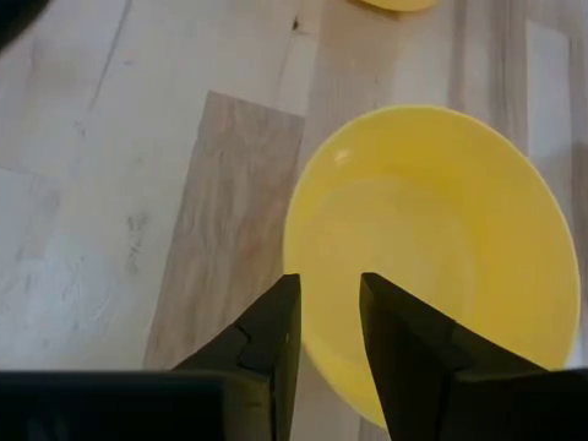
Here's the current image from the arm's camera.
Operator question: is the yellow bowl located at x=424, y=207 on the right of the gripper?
yes

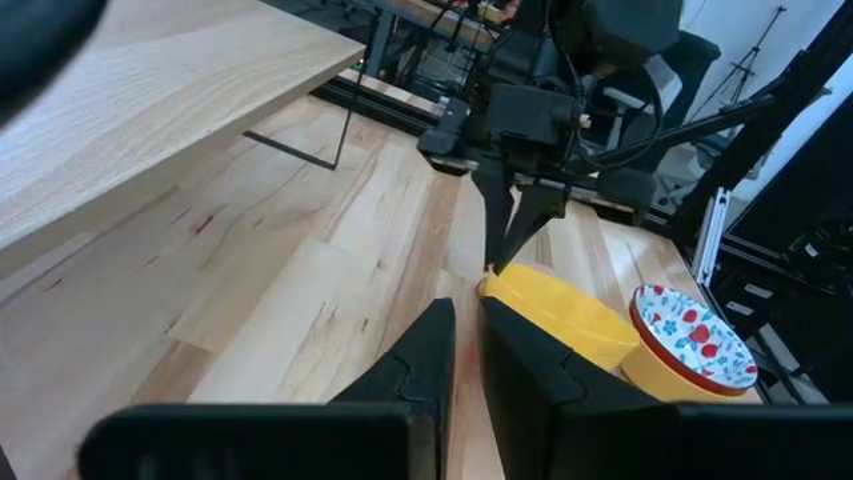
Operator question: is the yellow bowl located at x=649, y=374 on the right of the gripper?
yes

